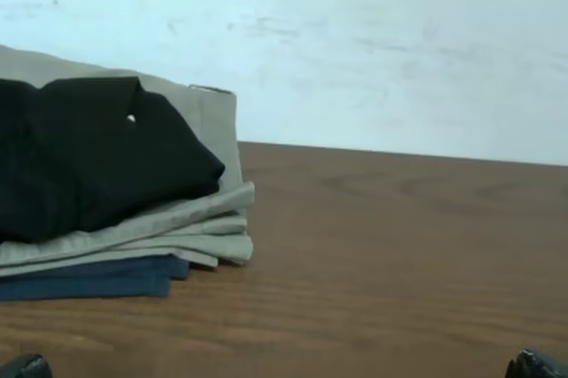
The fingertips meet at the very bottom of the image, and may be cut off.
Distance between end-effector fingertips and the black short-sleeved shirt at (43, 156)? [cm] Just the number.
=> 30.9
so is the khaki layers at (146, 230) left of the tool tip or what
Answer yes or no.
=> yes
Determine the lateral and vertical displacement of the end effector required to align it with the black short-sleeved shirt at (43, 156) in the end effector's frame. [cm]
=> left by 17.2, then down by 4.5
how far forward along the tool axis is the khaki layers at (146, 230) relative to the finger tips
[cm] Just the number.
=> 23.2
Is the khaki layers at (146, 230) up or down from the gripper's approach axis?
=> down
